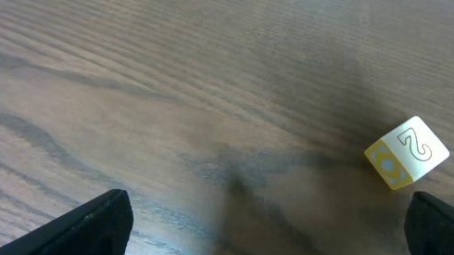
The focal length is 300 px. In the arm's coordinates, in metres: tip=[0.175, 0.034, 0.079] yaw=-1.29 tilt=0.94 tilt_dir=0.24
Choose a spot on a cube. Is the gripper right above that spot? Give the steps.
Cube: pixel (409, 151)
Going straight down, the gripper lands at: (255, 230)
Offset right in the image ≈ 0.086 m
Offset up in the image ≈ 0.040 m
Image right, in the arm's axes = (cos(yaw), sin(yaw)) = (cos(-1.29), sin(-1.29)) = (0.277, -0.961)
Image up, in the arm's axes = (-sin(yaw), cos(yaw)) = (0.961, 0.277)
Move = offset right × image right + offset up × image up = 0.086 × (0.277, -0.961) + 0.040 × (0.961, 0.277) = (0.062, -0.072) m
Target = tip + move = (0.175, 0.034) + (0.062, -0.072) = (0.237, -0.038) m
Length of the move = √(0.062² + (-0.072)²) = 0.095 m
Lined up (within 0.02 m)? 0.095 ≥ 0.02, so no
